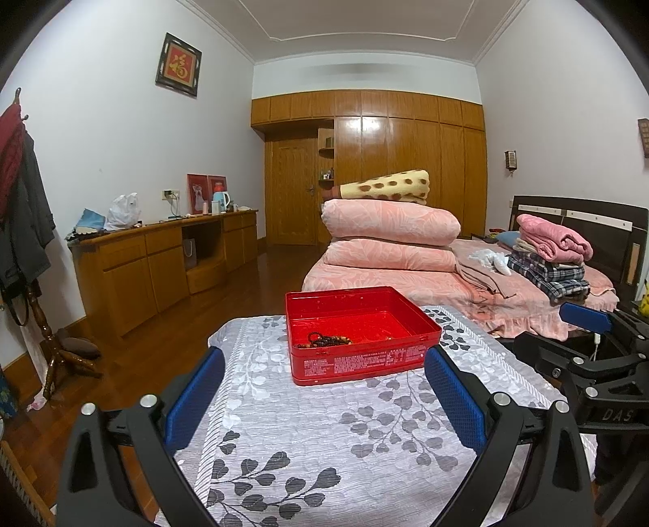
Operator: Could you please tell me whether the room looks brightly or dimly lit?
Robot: The room looks brightly lit.
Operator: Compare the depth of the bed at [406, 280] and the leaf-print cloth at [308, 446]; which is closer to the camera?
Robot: the leaf-print cloth
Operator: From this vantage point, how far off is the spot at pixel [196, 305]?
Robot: about 1.71 metres
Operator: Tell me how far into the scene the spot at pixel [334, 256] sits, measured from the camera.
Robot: about 1.15 metres
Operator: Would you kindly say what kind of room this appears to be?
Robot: It appears to be a bedroom.
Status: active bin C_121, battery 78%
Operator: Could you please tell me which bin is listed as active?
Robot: Bin C_121
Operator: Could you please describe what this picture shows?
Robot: Black gripper arms with blue pads reach towards a red tray on a patterned cloth, with folded bedding, wooden cabinets and hanging clothes in the room beyond.
